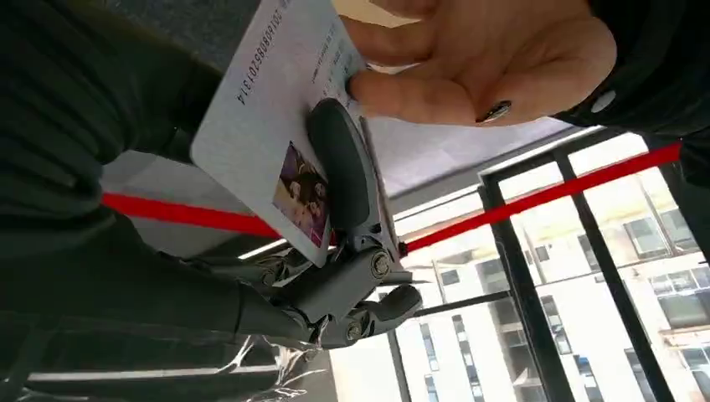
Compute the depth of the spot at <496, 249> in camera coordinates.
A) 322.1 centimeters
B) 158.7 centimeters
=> A
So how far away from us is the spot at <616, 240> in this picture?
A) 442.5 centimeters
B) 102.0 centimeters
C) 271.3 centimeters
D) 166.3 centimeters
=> C
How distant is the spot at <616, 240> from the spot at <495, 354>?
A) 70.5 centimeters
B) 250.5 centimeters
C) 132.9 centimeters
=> C
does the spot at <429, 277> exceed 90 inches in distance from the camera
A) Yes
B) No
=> A
